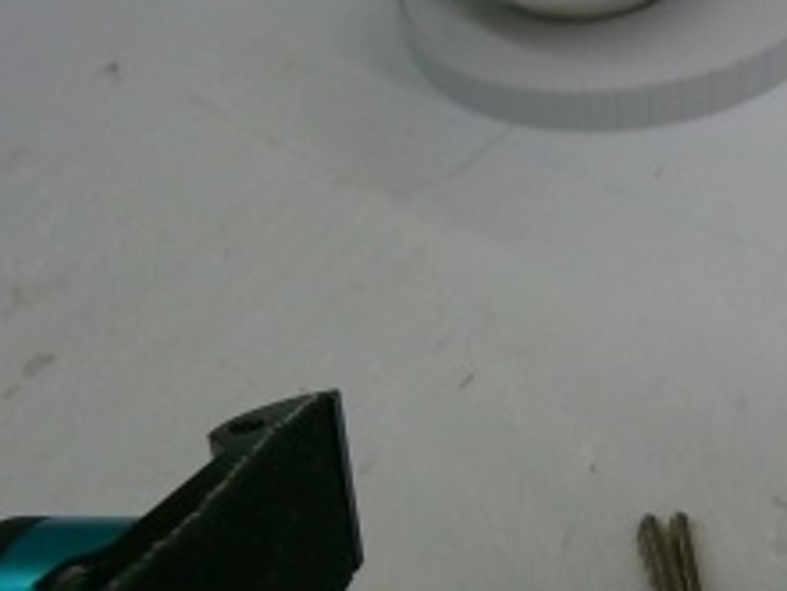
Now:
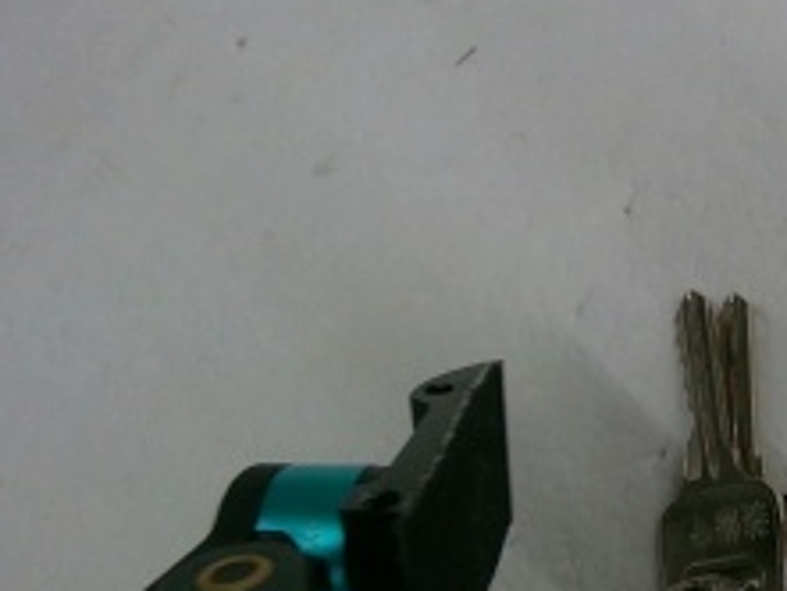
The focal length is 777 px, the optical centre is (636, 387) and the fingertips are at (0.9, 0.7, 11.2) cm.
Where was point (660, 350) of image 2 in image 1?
[628, 563]
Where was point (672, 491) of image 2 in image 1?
out of view
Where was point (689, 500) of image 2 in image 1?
out of view
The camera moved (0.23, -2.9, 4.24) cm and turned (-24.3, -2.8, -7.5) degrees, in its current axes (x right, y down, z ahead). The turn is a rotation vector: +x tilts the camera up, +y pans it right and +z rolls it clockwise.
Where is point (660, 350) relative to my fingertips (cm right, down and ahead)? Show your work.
In image 1: (628, 563)
Lens distortion: small
Corrected for the turn = (628, 563) rotated by (24.3, 2.8, 7.5) degrees = (665, 229)
Disparity in y = 229 - 350 = -121 px
Pixels from centre = 229 - 387 = -158 px
Depth = (focal length · move down - pixels from centre · move ahead) / disparity = (777 · (-2.9) - (-158) · 4.24) / (-121) = (-2253.3 - (-669.92)) / (-121) = -1583.38 / (-121) = 13.1 cm
Right of the camera = (x - centre x) · depth / focal length = (660 - 636) · 13.1 / 777 = 0.4 cm
Down from the camera = (y - centre y) · depth / focal length = (350 - 387) · 13.1 / 777 = -0.6 cm
Offset = (right, down, depth) - fingertips = (0.4, -0.6, 13.1) - (0.9, 0.7, 11.2) = (-0.5, -1.3, 1.9) cm
Between the fingers? no
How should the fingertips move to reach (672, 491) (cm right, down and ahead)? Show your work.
In image 1: out of view, so can't triangulate
Depth by eye ≈ 12.6 cm
Right of the camera = (x - centre x) · depth / focal length = (672 - 636) · 12.6 / 777 = 0.6 cm
Down from the camera = (y - centre y) · depth / focal length = (491 - 387) · 12.6 / 777 = 1.7 cm
Offset = (right, down, depth) - fingertips = (0.6, 1.7, 12.6) - (0.9, 0.7, 11.2) = (-0.3, 1.0, 1.4) cm
Between the fingers? maybe
